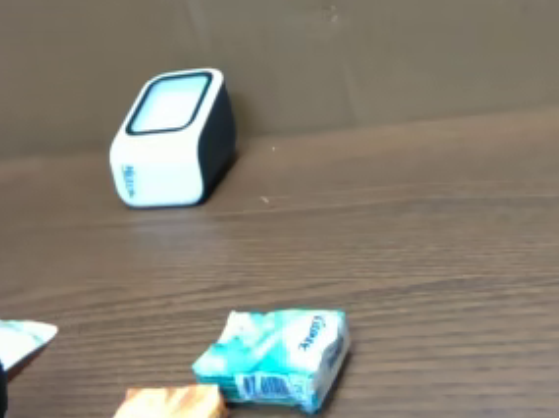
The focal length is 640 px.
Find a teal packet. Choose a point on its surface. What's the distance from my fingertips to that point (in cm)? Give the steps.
Where the fingertips would meet: pixel (330, 386), depth ≈ 9.5 cm
Teal packet: pixel (273, 360), depth ≈ 32.4 cm
Ahead = object depth − fingertip depth = 32.4 − 9.5 = 22.9 cm
Right of the fingertips ≈ -2.9 cm
Down from the fingertips ≈ 7.1 cm
Total distance = √(ahead² + right² + down²) = √(22.9² + (-2.9)² + 7.1²) = 24.2 cm
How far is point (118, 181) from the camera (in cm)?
57.2
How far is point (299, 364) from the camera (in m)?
0.319
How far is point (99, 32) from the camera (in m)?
0.684
